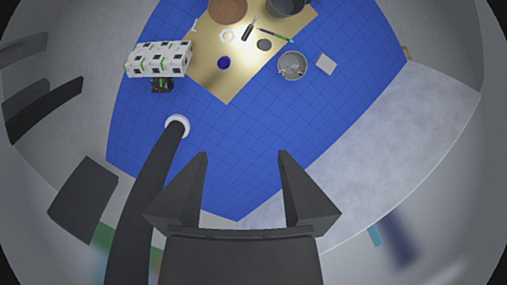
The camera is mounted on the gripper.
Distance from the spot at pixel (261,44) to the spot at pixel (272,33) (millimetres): 71
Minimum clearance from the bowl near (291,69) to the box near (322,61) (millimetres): 42
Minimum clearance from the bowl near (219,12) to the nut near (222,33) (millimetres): 13
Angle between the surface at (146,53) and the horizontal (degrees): 57
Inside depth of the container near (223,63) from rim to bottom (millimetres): 49
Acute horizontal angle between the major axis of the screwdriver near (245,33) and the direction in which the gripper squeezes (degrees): 61
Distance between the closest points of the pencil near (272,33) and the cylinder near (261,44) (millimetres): 19
